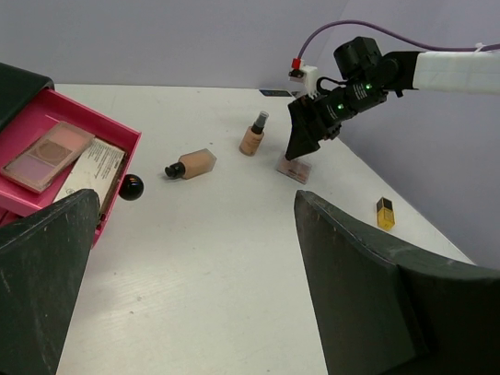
**Question:** How far forward until the jaws are level with the black round knob located at 132,188?
**Answer:** ~14.7 centimeters

**Question:** Which side of the fingers is the black round knob located at 132,188 on, and how far over?
**Answer:** 8.0 centimeters to the left

